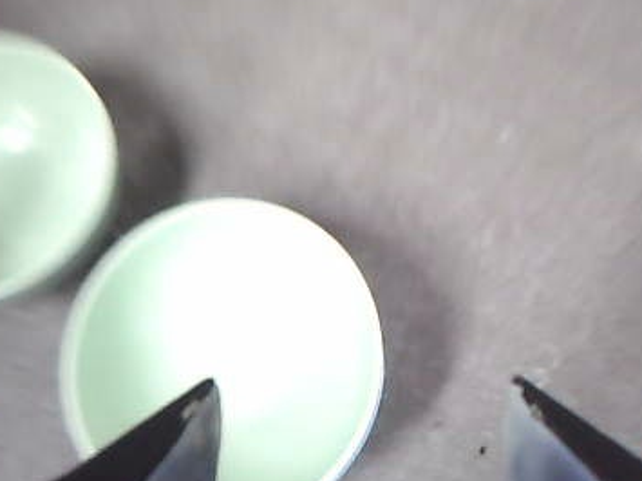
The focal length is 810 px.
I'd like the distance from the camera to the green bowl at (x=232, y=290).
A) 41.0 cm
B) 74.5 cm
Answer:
A
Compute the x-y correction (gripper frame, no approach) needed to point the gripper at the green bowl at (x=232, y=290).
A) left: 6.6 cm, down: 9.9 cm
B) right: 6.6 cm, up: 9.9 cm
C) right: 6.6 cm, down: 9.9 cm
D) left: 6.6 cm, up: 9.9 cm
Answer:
A
